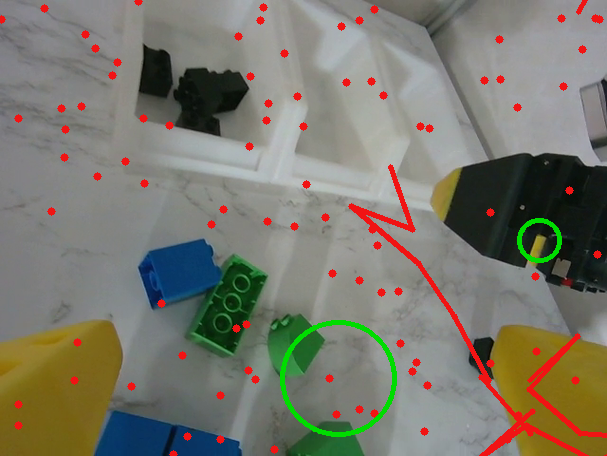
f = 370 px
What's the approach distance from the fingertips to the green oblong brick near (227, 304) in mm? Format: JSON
{"result_mm": 132}

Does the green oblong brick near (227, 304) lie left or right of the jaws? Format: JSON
{"result": "left"}

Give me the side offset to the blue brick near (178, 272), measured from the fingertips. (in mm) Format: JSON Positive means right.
{"right_mm": -80}

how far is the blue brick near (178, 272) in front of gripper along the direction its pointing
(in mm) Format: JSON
{"result_mm": 118}

